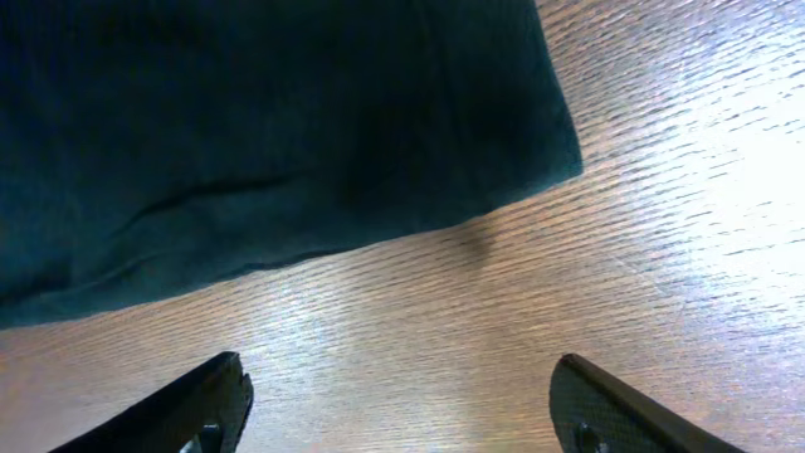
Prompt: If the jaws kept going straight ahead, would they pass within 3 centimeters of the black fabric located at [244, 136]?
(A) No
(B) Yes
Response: (A)

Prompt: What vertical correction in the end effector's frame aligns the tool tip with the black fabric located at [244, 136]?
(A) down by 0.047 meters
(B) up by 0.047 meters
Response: (B)

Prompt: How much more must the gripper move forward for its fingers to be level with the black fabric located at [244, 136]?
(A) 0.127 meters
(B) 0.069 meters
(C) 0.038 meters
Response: (C)

